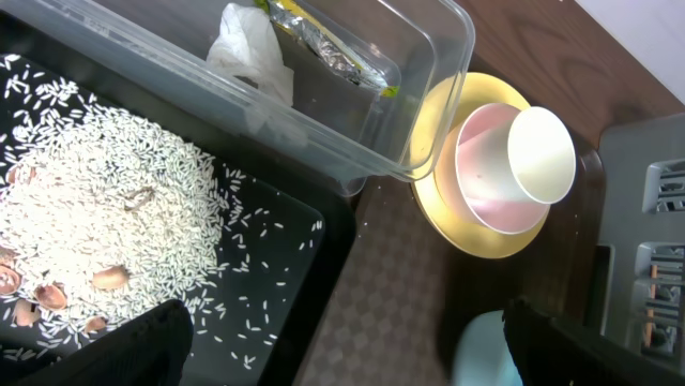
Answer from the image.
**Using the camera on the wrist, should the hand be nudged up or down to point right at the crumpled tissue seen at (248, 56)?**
up

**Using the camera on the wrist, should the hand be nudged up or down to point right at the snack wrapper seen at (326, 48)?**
up

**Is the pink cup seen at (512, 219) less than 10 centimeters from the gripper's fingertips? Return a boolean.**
false

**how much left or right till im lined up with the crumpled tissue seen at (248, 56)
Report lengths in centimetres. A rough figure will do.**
7 to the left

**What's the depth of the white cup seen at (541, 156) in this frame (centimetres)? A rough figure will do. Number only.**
28

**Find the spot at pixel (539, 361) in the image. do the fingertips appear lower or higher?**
higher

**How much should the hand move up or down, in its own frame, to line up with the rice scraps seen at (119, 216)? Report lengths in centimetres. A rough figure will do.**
4 down

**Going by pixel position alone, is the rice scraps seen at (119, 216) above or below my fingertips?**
above

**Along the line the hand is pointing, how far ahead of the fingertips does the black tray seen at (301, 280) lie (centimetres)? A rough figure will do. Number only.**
15

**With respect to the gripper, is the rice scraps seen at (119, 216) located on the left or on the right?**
left

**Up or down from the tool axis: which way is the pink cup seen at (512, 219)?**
down

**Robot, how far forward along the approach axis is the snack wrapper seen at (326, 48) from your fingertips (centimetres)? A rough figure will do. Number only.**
21

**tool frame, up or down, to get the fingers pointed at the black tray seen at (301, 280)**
down

